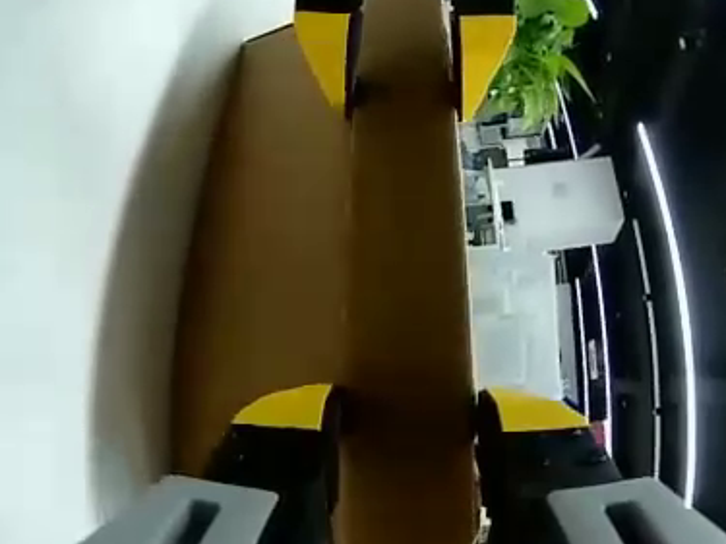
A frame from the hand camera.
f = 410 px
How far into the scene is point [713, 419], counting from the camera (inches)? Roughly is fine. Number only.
94
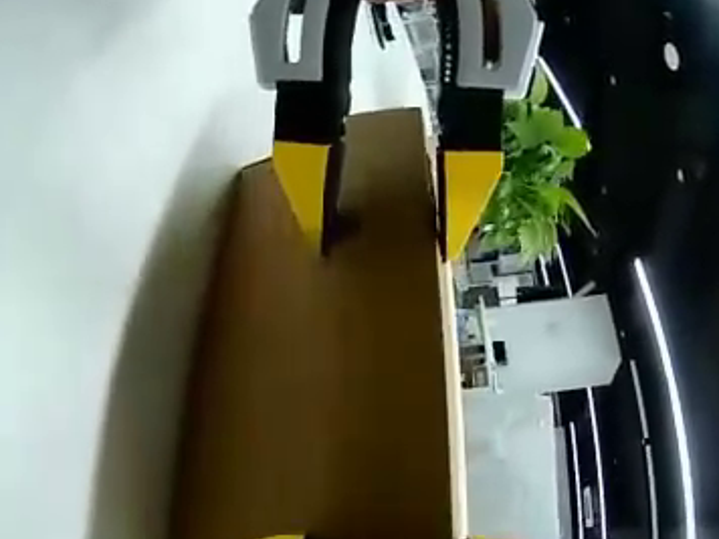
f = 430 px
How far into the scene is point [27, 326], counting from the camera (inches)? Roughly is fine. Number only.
4
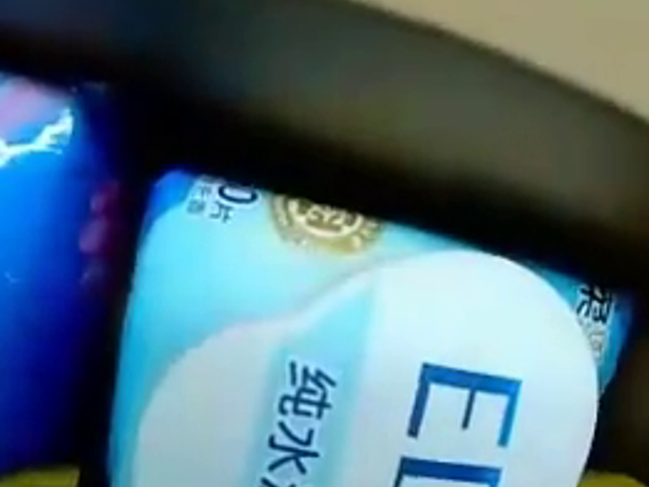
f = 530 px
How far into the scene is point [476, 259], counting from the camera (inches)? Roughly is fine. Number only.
3
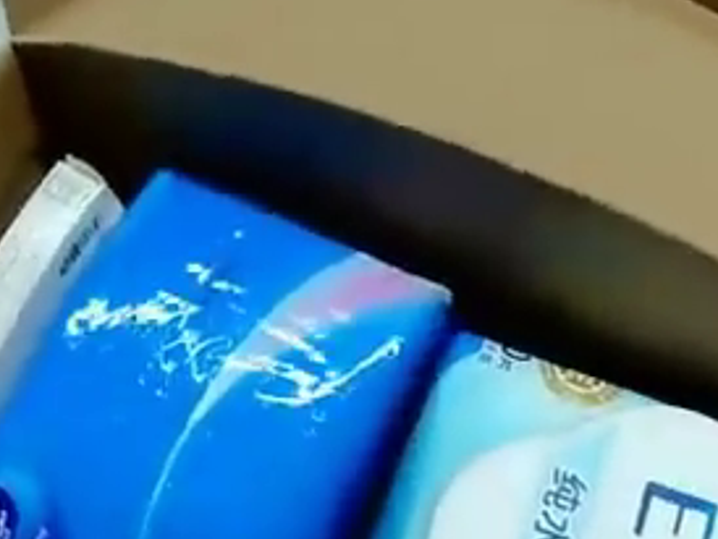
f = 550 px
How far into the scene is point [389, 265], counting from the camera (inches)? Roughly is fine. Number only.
5
